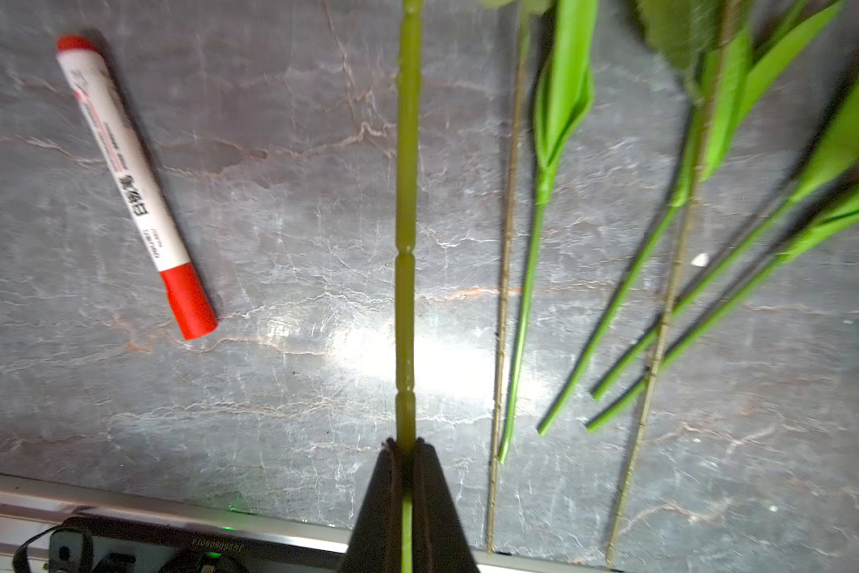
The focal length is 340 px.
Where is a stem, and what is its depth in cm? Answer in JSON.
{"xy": [538, 206], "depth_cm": 19.4}
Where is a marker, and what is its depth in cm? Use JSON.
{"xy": [80, 61], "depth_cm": 15.3}
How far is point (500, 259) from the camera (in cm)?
20.4
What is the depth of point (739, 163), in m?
0.20
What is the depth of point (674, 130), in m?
0.19
